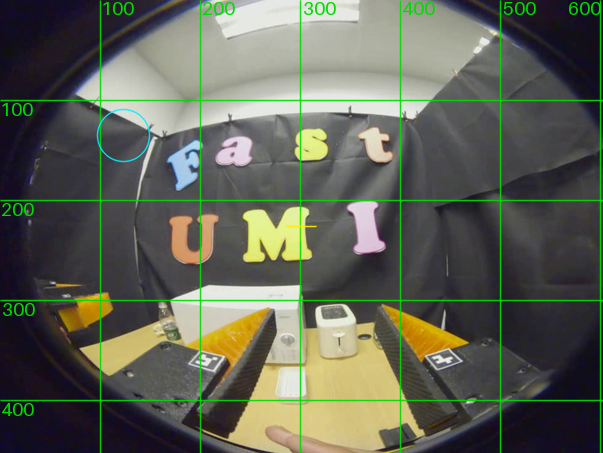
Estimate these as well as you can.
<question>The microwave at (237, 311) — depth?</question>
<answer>0.538 m, roughly.</answer>
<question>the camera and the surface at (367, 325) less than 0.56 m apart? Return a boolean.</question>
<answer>false</answer>
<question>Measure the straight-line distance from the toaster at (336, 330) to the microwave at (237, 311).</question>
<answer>Estimated: 0.314 m.</answer>
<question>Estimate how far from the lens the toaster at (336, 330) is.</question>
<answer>Approximately 0.551 m.</answer>
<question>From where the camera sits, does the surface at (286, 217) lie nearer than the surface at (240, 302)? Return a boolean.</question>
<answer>false</answer>
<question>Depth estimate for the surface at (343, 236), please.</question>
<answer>Looks like 1.020 m.</answer>
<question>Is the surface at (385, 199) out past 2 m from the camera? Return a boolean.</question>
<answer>false</answer>
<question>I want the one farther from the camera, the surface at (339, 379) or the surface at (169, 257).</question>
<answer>The surface at (169, 257) is deeper.</answer>
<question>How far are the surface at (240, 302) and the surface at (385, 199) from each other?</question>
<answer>Just about 0.906 m.</answer>
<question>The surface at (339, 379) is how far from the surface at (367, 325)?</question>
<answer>I get 0.470 m.</answer>
